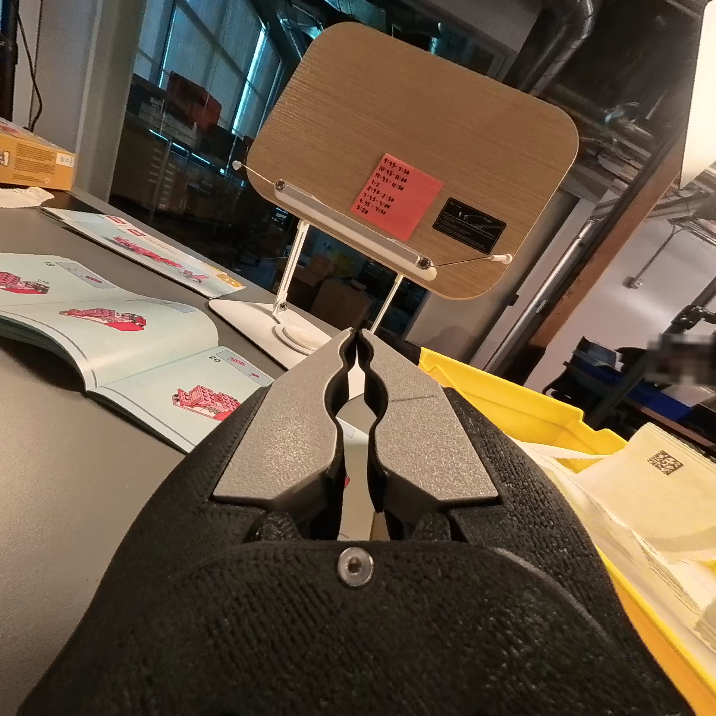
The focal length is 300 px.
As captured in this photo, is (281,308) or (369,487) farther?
(281,308)

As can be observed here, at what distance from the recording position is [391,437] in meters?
0.08

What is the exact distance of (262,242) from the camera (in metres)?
4.06

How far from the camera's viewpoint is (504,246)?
0.33 m

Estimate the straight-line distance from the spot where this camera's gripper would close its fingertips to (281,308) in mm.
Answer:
317

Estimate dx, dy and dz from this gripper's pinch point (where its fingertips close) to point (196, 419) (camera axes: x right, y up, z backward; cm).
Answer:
(-11.0, -5.6, -5.1)

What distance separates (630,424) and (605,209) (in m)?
3.07

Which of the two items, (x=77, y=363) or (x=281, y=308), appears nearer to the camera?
(x=77, y=363)

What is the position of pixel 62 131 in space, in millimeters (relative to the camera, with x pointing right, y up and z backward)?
(-2397, 1837, -2440)

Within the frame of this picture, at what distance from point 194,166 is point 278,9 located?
2.10m

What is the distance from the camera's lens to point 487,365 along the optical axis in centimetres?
402.9

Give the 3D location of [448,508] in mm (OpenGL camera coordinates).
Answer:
(19, -32, -63)

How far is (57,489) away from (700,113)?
0.82 m

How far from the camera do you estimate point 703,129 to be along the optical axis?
454 millimetres

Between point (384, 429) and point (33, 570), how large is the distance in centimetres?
14.1

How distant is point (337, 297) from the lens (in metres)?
2.81

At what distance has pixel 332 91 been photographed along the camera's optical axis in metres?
0.36

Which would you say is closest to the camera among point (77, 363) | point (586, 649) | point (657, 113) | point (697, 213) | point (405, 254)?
point (586, 649)

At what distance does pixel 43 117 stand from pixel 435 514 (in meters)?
3.98

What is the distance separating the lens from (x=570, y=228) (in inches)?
137.98

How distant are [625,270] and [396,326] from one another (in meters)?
3.16

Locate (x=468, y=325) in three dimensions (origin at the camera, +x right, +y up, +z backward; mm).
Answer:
(1468, 433, -3988)

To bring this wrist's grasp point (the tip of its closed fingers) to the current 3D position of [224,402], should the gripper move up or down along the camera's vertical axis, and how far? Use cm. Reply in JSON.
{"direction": "down", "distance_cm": 4.8}

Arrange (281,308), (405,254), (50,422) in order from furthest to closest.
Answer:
(281,308) > (405,254) > (50,422)

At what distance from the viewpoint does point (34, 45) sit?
88.73 inches

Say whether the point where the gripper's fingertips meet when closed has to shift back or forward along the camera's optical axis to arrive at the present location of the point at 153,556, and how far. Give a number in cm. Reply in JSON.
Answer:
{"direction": "back", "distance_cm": 9.8}

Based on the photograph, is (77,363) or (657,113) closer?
(77,363)
